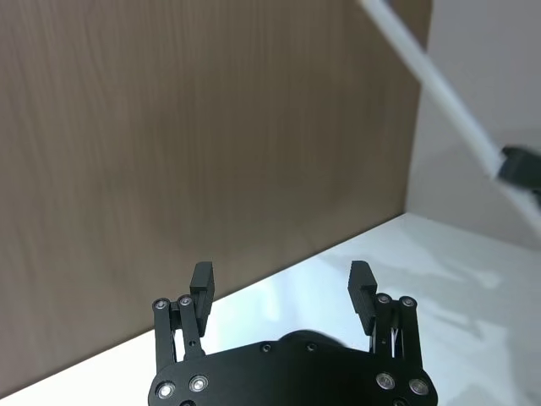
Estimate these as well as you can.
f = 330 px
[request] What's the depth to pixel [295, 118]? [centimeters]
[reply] Estimated at 51.8 cm.
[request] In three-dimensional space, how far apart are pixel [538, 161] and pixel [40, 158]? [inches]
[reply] Somewhere around 15.4 in.
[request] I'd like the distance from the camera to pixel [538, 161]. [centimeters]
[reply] Around 17.3 cm.
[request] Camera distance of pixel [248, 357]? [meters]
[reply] Approximately 0.131 m.
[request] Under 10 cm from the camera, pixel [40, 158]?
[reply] No
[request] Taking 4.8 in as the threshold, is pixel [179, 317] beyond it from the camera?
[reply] Yes
